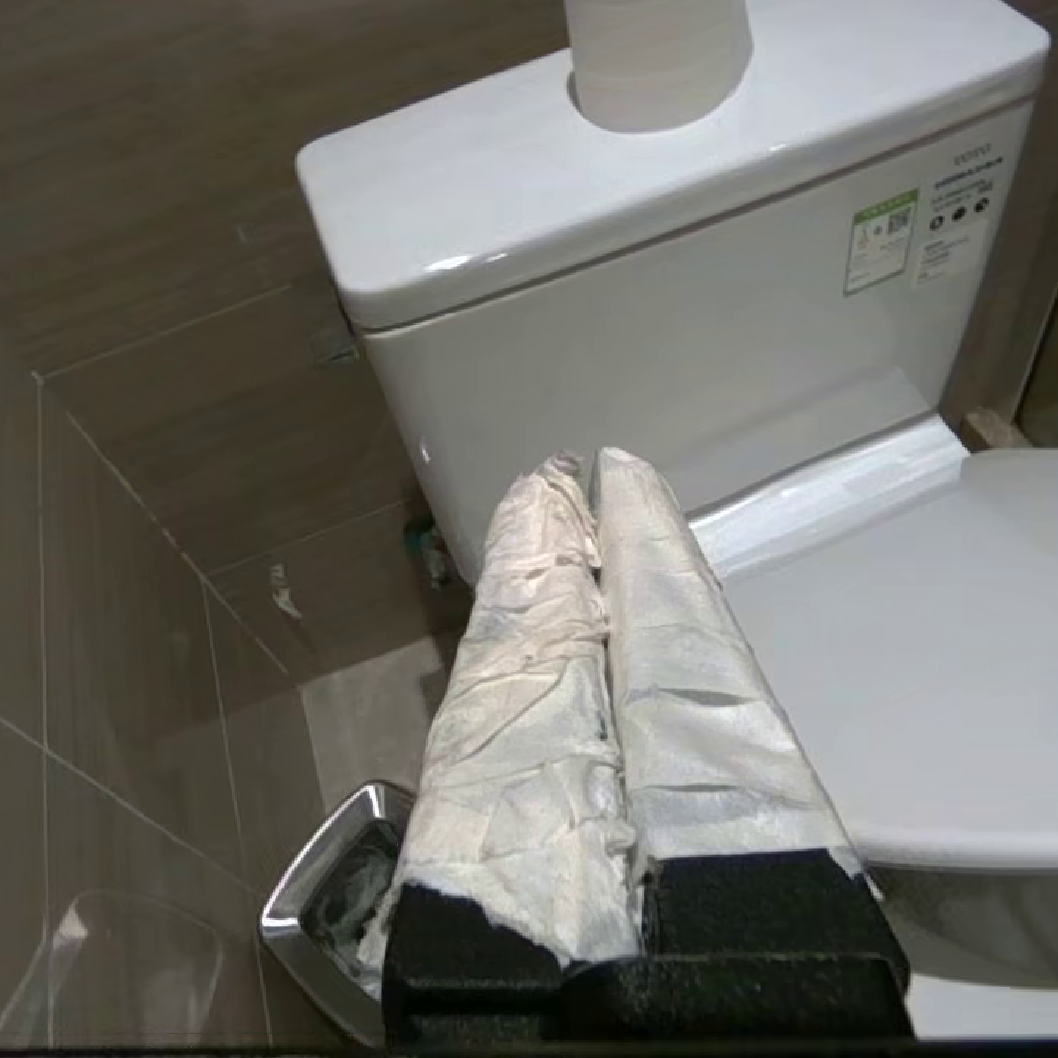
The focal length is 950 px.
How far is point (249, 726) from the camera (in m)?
1.002
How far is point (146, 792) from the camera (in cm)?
70.3
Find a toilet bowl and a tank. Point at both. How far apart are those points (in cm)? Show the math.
Toilet bowl: pixel (639, 254), depth ≈ 52.6 cm
Tank: pixel (685, 291), depth ≈ 55.9 cm
Difference across the image ≈ 3.4 cm
Depth difference = 55.9 − 52.6 = 3.3 cm
Distance = √(difference across the image² + depth difference²) = √(3.4² + 3.3²) = 4.7 cm
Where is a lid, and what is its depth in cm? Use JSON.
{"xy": [475, 193], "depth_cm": 53.0}
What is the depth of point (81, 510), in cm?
76.5
